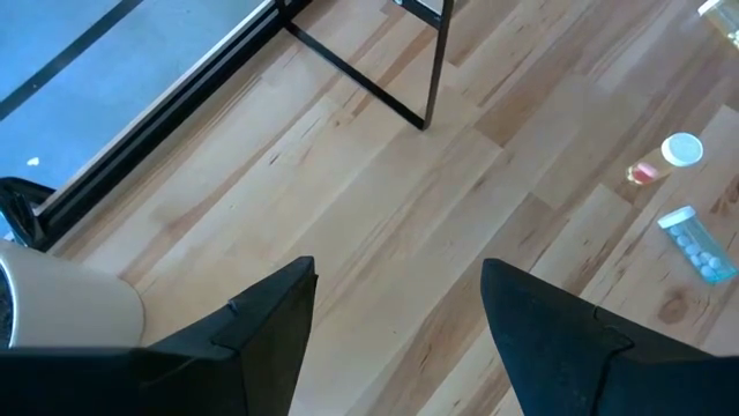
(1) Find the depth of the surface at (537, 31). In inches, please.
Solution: 15.6in
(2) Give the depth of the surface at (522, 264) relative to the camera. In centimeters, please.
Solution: 33.2cm
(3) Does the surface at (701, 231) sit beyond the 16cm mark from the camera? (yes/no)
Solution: yes
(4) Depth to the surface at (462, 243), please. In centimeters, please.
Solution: 34.0cm
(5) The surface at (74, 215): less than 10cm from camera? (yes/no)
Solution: no
